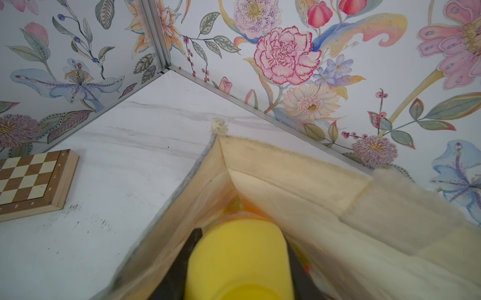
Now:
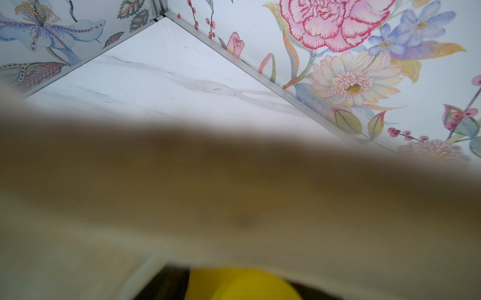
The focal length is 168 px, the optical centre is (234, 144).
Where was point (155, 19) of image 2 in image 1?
[162, 72]
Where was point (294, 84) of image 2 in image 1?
[272, 109]
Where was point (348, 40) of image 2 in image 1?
[301, 77]
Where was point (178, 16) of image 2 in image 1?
[179, 68]
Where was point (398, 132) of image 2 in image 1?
[348, 134]
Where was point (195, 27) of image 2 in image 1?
[193, 75]
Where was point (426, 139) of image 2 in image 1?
[366, 136]
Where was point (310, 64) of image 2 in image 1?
[280, 94]
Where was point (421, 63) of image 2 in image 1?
[346, 87]
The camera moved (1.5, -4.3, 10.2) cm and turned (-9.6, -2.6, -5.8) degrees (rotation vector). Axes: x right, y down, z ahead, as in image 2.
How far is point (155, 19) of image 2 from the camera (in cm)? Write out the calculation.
Match in image 1: (162, 72)
Lens distortion: small, but non-square pixels can throw off triangulation
Depth ~ 48.3 cm
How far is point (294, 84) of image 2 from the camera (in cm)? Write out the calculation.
Match in image 1: (272, 109)
Lens distortion: small
Without the rotation = (272, 109) rotated by (9.6, 2.6, 5.8) degrees = (287, 82)
Parallax in x = 287 - 294 = -7 px, too small to triangulate
Depth ~ 37.9 cm
